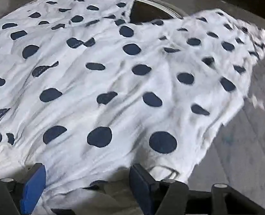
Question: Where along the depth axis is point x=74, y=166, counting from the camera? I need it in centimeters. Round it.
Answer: 17 cm

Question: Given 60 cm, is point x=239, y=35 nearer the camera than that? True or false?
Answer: True

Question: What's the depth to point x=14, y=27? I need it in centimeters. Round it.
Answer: 30 cm

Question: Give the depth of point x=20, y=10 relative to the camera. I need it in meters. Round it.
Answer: 0.36 m

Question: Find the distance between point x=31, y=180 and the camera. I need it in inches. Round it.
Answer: 4 in

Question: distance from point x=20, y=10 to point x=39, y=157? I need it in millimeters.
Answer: 312 mm

